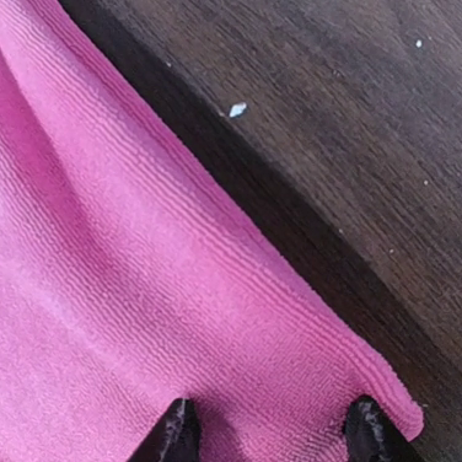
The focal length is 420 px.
1. What direction, left or right, puts the gripper in line with the pink towel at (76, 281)?
Left
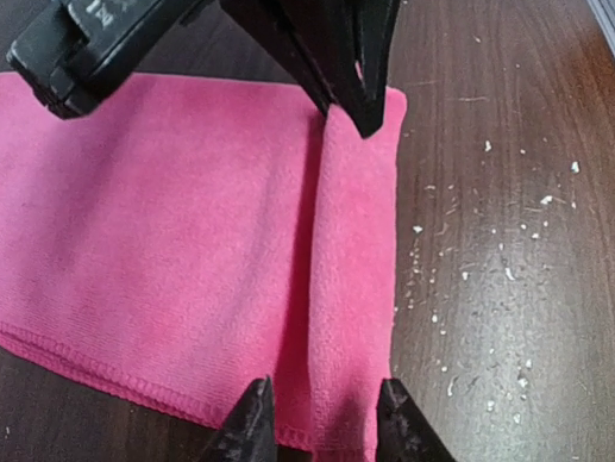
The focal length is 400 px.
2. What direction, left or right, puts the gripper in line with the pink towel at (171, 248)?
Left
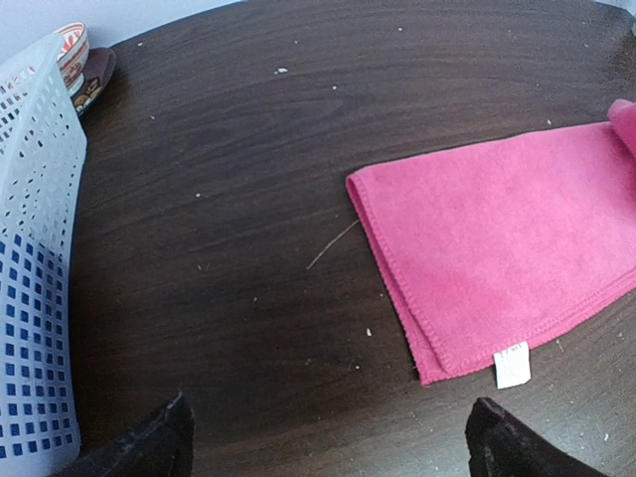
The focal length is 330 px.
3. What direction, left or right, puts the gripper in line with the pink towel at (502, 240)?
Right
